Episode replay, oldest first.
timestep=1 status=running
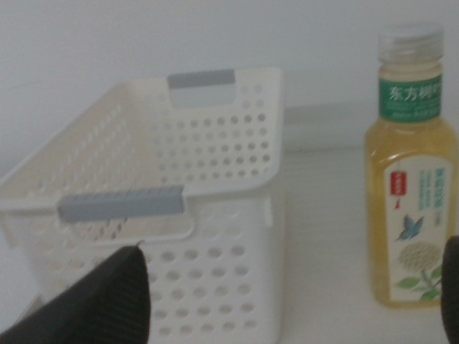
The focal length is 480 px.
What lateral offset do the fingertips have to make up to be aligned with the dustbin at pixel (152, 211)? 7.6 centimetres to the left
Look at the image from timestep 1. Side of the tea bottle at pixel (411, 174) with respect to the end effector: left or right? right
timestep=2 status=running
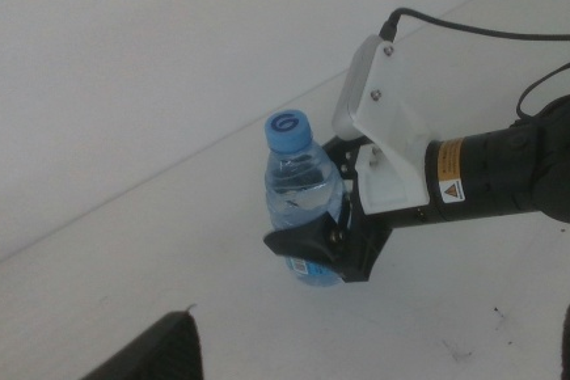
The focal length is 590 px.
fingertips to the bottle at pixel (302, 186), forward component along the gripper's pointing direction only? ~29.8 centimetres
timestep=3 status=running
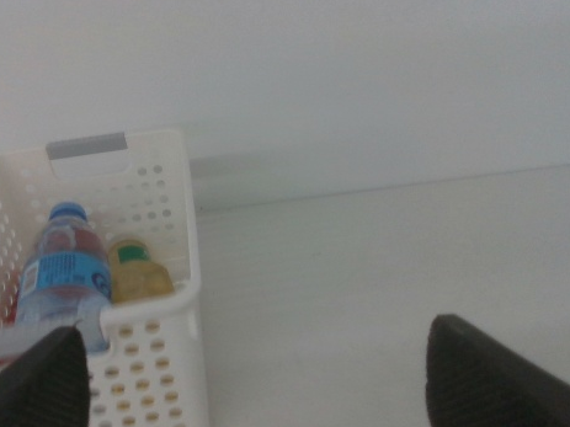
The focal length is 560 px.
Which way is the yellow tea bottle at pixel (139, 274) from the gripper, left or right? left
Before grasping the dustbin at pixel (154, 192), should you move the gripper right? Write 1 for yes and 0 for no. 0
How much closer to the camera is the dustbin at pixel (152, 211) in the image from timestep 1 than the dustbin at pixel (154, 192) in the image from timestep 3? 26.0 centimetres
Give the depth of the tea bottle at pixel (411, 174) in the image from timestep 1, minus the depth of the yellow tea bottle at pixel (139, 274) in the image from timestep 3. -16.5 centimetres
